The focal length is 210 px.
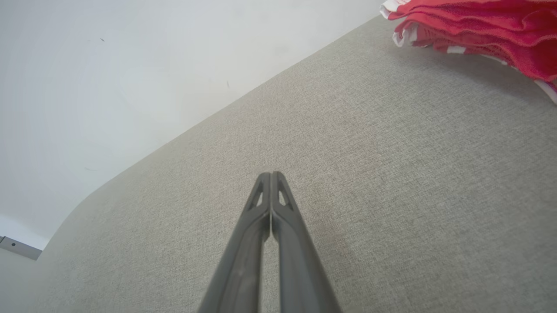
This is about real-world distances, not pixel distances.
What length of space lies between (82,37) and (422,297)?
0.785 meters

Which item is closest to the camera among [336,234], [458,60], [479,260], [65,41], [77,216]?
[479,260]

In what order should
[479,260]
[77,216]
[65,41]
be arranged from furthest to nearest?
1. [65,41]
2. [77,216]
3. [479,260]

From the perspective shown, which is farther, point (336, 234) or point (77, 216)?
point (77, 216)

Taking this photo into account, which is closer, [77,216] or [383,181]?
[383,181]

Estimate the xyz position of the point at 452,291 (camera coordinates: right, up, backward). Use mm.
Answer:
(92, -63, -109)

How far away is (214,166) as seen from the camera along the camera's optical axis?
0.911 ft

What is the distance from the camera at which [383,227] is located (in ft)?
0.470

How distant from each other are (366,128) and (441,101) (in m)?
0.064

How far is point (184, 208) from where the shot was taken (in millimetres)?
250

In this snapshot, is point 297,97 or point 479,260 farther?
point 297,97

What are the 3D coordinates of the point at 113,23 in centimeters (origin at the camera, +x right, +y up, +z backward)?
(-39.2, 35.5, -48.4)

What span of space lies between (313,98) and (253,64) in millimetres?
376

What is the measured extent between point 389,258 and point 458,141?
4.01 inches

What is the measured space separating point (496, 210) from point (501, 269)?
0.035m

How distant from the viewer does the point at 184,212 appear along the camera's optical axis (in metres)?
0.245

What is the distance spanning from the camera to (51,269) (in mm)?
316

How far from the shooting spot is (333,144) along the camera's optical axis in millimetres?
204

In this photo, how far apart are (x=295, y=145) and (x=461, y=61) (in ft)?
0.581

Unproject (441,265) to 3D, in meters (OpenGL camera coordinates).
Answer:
(0.092, -0.053, -0.117)

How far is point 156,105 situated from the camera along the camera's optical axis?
0.615 m

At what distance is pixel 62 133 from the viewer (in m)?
0.630

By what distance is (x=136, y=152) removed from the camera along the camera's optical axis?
27.59 inches
